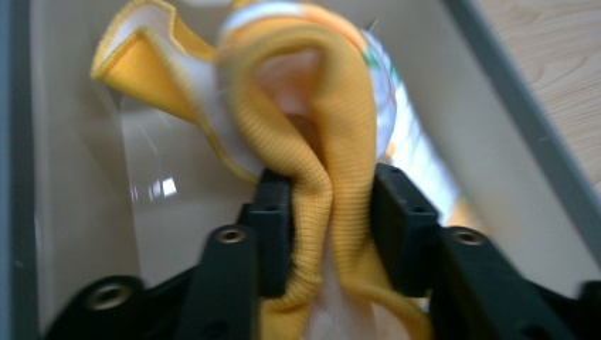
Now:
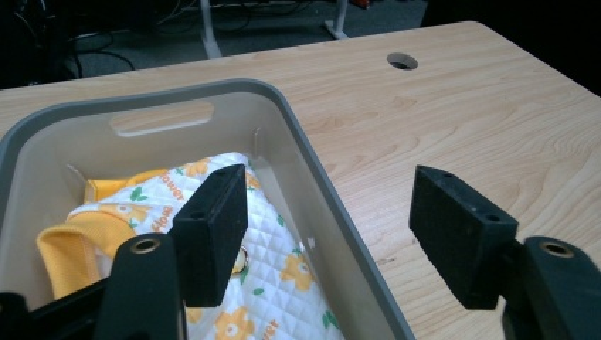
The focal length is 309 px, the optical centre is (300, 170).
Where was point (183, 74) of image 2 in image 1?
out of view
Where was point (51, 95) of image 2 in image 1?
out of view
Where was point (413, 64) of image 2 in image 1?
out of view
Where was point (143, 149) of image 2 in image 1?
[213, 35]
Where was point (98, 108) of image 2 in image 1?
out of view
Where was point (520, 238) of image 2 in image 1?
out of view
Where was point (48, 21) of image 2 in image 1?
out of view
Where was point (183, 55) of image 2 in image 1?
out of view
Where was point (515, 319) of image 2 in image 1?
on the gripper
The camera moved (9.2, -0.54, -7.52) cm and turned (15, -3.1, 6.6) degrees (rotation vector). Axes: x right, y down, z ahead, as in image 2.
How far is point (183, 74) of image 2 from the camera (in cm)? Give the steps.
Same point in image 1: out of view, so can't triangulate
Estimated depth ≈ 40.6 cm
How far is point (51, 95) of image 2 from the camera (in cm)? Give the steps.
Same point in image 1: out of view, so can't triangulate
Estimated depth ≈ 35.6 cm
